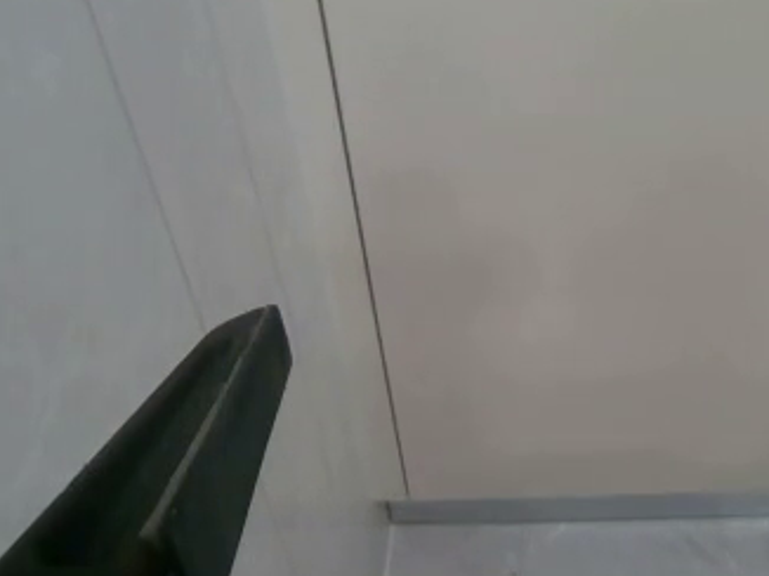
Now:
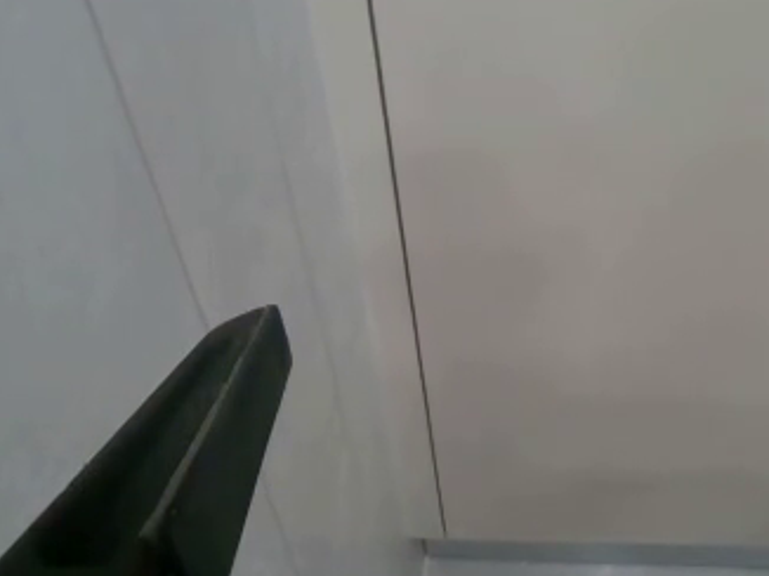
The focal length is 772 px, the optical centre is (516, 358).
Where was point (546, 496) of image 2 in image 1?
[500, 451]
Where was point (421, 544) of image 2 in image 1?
[385, 507]
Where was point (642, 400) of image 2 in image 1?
[583, 353]
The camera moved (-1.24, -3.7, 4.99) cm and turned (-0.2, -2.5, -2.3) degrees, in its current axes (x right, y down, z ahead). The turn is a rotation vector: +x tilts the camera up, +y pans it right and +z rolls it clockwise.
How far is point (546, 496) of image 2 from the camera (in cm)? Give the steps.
Same point in image 1: (500, 451)
Lens distortion: small
Corrected for the turn = (500, 451) rotated by (0.2, 2.5, 2.3) degrees = (530, 448)
Shift in y = 448 - 496 = -48 px
Pixels from centre = 448 - 358 = 90 px
Depth = (focal length * move down - pixels from centre * move ahead) / shift = (772 * (-3.7) - 90 * 4.99) / (-48) = (-2856.4 - 449.1) / (-48) = -3305.5 / (-48) = 68.9 cm
